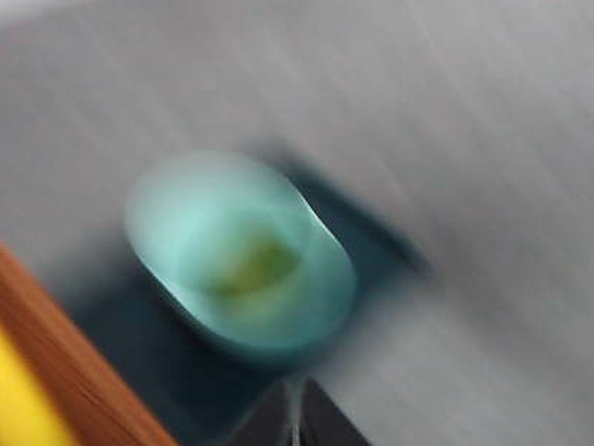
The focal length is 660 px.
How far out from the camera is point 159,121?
1.968 ft

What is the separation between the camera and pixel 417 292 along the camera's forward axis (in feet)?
1.590

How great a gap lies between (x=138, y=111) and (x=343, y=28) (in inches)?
10.19

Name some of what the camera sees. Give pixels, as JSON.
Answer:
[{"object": "bowl", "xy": [183, 227]}]

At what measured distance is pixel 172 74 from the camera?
2.119ft

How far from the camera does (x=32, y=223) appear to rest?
1.645 feet

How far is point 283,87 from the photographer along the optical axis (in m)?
0.652

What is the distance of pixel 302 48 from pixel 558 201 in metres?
0.302

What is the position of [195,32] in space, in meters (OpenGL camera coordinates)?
(-0.106, 0.199, -0.696)

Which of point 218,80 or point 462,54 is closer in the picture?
point 218,80

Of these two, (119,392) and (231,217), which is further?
(231,217)

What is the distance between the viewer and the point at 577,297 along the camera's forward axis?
1.623 ft

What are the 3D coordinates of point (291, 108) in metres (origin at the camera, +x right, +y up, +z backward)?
(-0.006, 0.110, -0.633)

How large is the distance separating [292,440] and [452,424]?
1.078 feet

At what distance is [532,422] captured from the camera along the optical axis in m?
0.413

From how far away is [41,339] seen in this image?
0.368 metres

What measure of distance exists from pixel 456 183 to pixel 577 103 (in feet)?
0.659

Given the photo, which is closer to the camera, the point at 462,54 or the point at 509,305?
the point at 509,305
